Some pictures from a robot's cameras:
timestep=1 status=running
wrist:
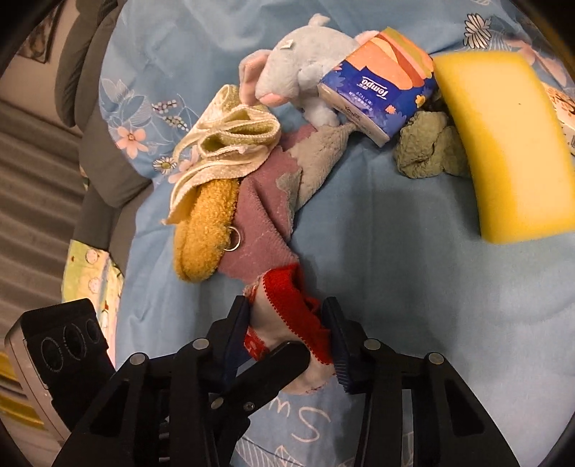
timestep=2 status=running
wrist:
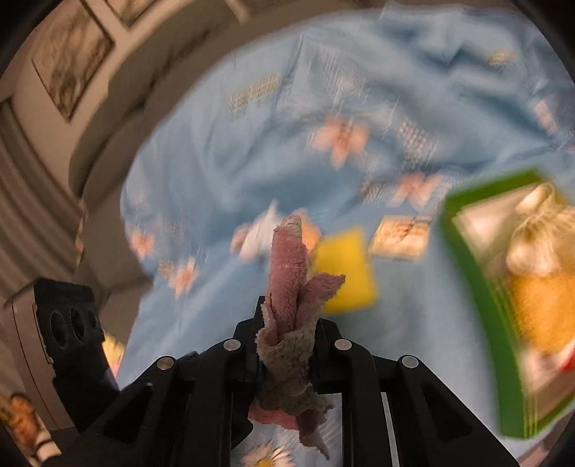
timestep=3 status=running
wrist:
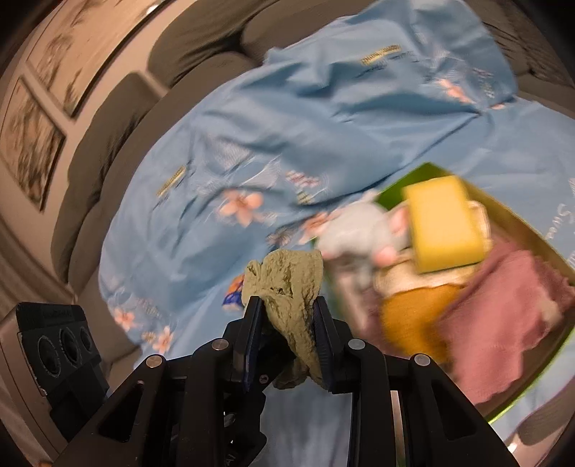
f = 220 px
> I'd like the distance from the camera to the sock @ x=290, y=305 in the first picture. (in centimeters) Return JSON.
{"answer_cm": 10.7}
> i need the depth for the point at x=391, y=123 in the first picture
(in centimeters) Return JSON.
{"answer_cm": 9.7}
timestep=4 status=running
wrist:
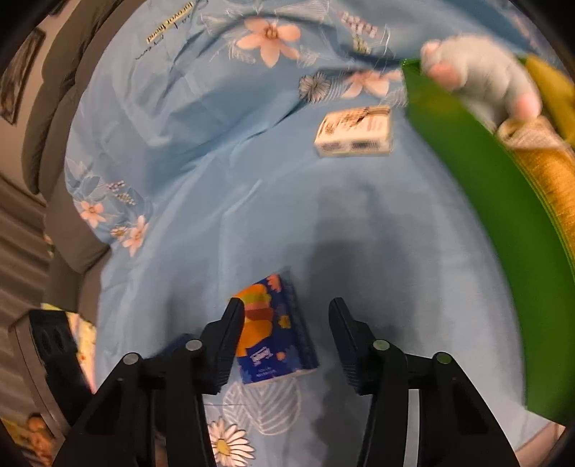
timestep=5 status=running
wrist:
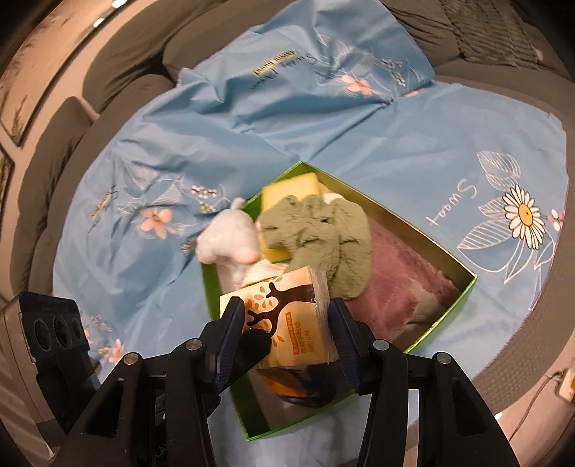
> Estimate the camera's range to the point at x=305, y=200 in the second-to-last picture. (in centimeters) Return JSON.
{"answer_cm": 20.7}
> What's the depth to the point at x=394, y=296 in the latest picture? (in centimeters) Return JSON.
{"answer_cm": 16.6}
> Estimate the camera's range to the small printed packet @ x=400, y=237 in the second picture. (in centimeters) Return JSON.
{"answer_cm": 26.0}
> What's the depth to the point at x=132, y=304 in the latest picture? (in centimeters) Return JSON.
{"answer_cm": 51.1}
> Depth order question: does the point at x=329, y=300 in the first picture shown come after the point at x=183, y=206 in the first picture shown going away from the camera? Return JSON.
{"answer": false}
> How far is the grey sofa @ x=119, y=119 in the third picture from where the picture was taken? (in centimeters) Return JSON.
{"answer_cm": 50.6}
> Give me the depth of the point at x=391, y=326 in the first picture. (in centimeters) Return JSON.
{"answer_cm": 10.1}
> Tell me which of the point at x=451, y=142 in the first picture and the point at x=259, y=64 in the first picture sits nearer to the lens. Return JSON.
{"answer": "point at x=451, y=142 in the first picture"}
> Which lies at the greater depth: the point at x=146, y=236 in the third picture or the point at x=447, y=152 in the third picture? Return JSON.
{"answer": "point at x=146, y=236 in the third picture"}
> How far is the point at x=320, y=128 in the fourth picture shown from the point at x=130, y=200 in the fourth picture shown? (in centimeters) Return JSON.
{"answer_cm": 49.5}
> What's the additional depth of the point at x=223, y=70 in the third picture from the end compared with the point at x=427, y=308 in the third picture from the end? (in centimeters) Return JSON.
{"answer_cm": 28.8}
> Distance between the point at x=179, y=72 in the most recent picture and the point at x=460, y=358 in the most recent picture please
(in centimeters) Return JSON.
{"answer_cm": 77.1}
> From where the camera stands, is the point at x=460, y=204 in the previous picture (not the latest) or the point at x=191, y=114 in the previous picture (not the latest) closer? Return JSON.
{"answer": "point at x=460, y=204 in the previous picture (not the latest)"}
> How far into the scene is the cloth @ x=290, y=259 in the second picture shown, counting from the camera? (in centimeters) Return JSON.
{"answer_cm": 11.9}
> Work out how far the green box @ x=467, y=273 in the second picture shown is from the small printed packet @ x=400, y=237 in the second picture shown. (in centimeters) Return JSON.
{"answer_cm": 10.3}
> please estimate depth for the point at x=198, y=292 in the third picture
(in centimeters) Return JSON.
{"answer_cm": 55.1}
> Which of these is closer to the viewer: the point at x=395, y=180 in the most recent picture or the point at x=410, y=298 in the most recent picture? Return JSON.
{"answer": "point at x=410, y=298 in the most recent picture"}
